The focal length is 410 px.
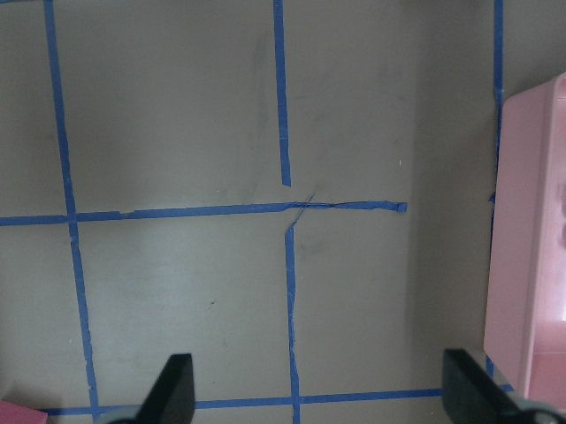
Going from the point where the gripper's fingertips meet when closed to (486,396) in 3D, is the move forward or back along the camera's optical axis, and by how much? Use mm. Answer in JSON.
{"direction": "back", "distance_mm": 47}

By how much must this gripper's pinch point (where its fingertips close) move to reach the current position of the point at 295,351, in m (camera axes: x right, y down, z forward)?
(0.002, 0.107, 0.329)

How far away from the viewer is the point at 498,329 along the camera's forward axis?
0.451 m

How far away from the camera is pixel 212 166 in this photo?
456 mm

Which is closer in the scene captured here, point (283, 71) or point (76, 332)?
point (283, 71)

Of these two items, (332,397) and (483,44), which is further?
(332,397)

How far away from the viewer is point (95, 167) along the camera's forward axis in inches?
17.87

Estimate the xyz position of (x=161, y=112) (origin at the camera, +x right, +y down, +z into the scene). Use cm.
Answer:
(-13.3, -11.0, 44.7)

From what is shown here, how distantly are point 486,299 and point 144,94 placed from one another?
0.455 m

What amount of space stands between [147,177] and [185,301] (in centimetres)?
15.0

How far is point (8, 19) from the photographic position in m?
0.430

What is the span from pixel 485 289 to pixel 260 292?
26.5cm

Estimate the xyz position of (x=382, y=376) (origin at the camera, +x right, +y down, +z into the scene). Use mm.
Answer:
(119, 198, 496)

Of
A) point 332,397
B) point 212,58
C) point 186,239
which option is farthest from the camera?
point 332,397

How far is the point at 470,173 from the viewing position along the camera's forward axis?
46.2 cm

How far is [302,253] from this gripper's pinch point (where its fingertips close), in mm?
312

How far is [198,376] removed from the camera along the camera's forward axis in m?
0.493

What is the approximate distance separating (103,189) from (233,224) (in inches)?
5.86

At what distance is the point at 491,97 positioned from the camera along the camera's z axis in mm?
450

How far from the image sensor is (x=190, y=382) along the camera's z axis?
143 millimetres

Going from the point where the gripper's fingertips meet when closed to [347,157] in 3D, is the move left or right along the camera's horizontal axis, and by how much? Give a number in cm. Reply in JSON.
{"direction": "right", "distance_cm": 5.8}

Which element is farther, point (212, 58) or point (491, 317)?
point (491, 317)

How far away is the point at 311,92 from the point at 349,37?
0.070 meters

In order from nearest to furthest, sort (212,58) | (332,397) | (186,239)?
(212,58)
(186,239)
(332,397)

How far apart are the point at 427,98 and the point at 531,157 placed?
0.123 m

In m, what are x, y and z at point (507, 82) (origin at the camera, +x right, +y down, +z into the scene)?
(0.244, -0.143, 0.448)

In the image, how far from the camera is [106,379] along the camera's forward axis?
49.1 cm
